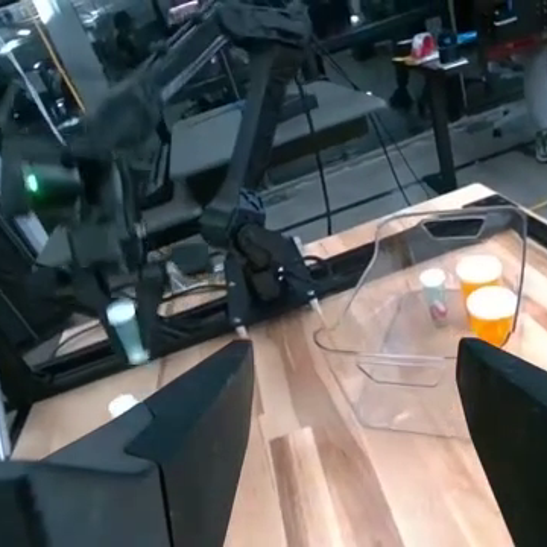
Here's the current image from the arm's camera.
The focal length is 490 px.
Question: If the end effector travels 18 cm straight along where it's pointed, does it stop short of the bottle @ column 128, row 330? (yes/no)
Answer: Yes.

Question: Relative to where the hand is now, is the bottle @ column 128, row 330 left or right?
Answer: Left.

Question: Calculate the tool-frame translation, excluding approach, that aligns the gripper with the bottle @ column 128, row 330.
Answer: 19.5 cm left / 16.6 cm down.

